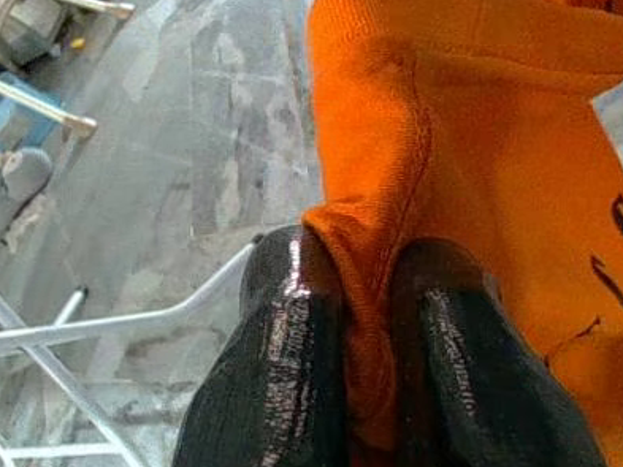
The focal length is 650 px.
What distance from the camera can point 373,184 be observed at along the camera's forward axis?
0.08 meters

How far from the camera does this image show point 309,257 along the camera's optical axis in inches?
2.93

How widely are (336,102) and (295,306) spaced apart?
0.122ft

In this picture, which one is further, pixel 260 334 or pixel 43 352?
pixel 43 352

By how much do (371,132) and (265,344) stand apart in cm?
3.5

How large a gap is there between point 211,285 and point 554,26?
1021 millimetres

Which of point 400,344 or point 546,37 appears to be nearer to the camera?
point 400,344

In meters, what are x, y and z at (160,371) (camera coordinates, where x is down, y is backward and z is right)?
(0.254, -1.186, -0.277)

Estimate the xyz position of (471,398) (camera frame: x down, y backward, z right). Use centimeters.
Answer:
(1.6, -6.2, 1.6)

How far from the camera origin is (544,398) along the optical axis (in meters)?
0.06

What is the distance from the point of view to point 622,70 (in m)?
0.14

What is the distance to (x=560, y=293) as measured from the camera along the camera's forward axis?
134mm

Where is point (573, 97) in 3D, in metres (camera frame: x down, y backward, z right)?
(-0.030, -0.137, 0.057)

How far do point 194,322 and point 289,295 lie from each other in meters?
1.16

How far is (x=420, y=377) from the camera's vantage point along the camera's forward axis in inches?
2.66

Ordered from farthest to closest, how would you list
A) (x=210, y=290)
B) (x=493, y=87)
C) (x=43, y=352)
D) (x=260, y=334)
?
(x=210, y=290) > (x=43, y=352) > (x=493, y=87) > (x=260, y=334)

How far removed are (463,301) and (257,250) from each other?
27mm

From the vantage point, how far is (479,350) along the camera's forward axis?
65 millimetres

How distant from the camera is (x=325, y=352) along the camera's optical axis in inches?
2.60

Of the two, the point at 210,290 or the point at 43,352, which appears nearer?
the point at 43,352

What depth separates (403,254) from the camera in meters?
0.08

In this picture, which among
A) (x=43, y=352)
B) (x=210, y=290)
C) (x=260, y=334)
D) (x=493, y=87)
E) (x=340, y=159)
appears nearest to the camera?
(x=260, y=334)

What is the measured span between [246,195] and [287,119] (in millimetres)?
181
